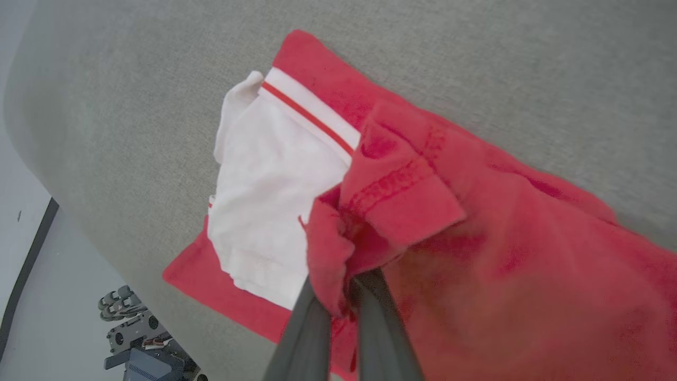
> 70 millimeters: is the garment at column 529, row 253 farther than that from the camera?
Yes
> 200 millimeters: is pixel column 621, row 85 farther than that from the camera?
No
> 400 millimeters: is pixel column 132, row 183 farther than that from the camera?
No
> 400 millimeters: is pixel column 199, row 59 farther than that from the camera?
No
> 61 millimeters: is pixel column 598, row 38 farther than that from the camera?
Yes
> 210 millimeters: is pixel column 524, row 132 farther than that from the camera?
No
